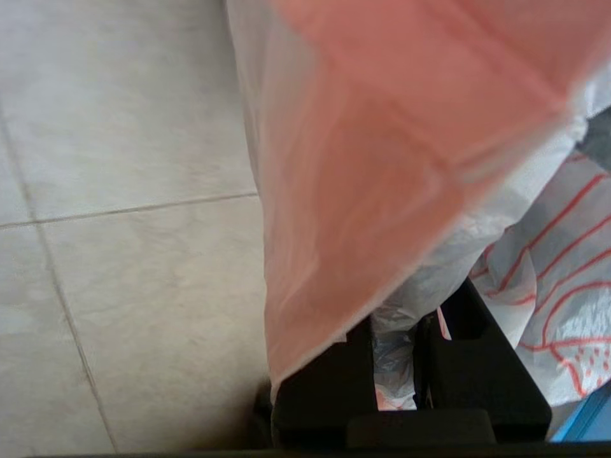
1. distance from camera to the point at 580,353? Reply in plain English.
The depth is 14.8 cm.
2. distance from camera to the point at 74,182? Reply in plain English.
The depth is 33.4 cm.
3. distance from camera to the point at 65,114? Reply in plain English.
The depth is 31.0 cm.
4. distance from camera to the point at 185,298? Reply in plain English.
The depth is 42.5 cm.
